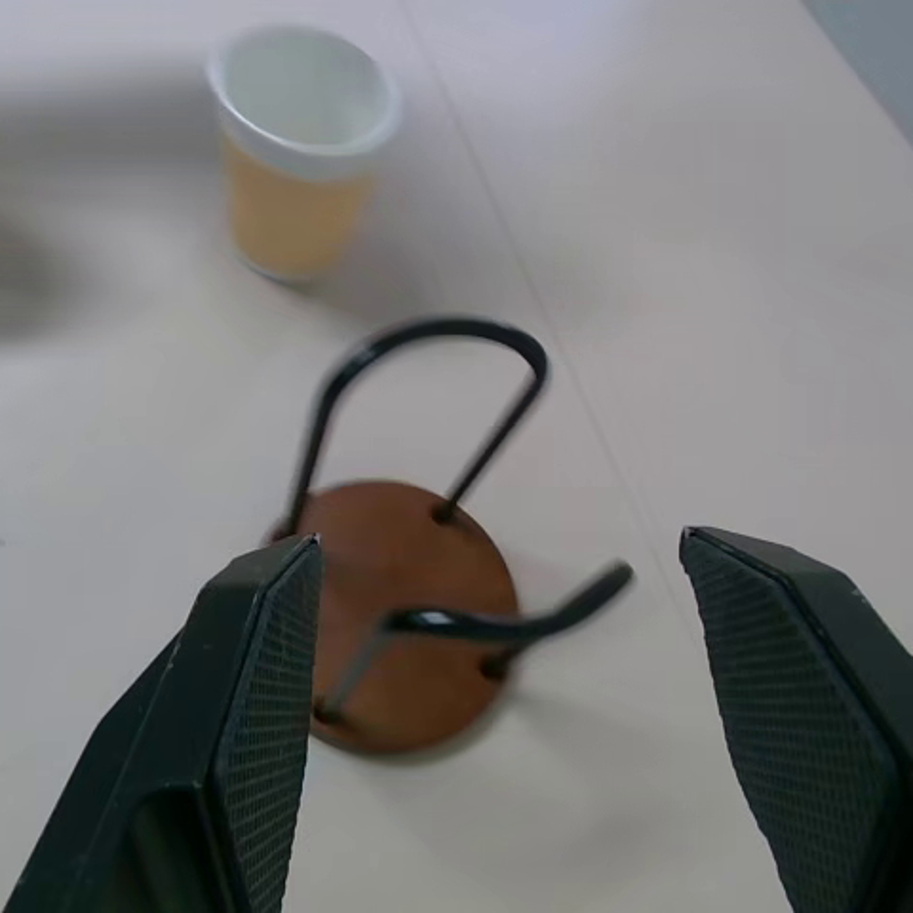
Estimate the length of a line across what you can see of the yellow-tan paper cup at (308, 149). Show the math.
Real span ≈ 6.5 cm
Edge pixels: (227, 162), (390, 137)
Span in pixels = √((390 − 227)² + (162 − 137)²) = 165 px
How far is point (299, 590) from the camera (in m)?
0.091
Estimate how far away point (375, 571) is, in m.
0.287
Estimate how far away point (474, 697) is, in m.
0.275
